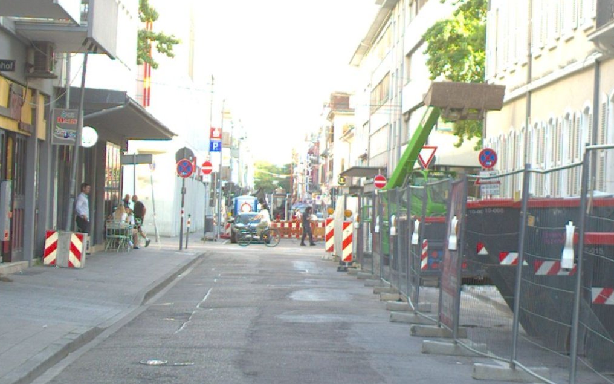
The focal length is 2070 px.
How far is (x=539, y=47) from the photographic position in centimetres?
5762

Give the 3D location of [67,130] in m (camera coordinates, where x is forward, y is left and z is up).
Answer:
(44.53, 5.14, 1.31)

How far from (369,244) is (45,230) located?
13.0 meters

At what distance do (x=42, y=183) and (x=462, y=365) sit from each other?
66.9 feet

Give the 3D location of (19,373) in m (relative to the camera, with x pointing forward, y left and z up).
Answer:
(19.38, 2.70, -1.69)

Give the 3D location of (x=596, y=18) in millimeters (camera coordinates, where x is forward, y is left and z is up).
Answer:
(47052, -6552, 3895)

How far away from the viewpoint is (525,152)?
6044cm

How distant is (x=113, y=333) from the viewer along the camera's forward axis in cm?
2807

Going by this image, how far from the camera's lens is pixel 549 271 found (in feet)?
71.6

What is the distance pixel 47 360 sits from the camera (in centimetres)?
2105

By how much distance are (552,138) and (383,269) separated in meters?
7.55

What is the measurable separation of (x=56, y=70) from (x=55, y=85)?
0.29 meters

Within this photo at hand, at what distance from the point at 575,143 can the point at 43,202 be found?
46.2 ft

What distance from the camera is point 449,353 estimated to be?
25086 millimetres

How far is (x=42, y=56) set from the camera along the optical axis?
3949cm

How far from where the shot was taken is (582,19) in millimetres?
49108

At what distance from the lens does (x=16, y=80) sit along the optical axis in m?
35.0

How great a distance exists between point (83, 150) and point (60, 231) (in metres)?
1.80
